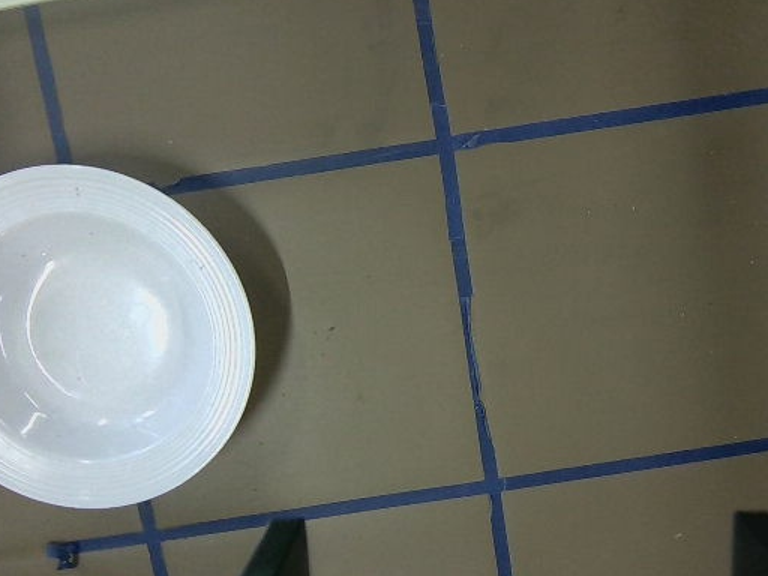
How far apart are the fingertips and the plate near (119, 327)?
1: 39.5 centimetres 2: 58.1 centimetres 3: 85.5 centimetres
1: 39.5 centimetres
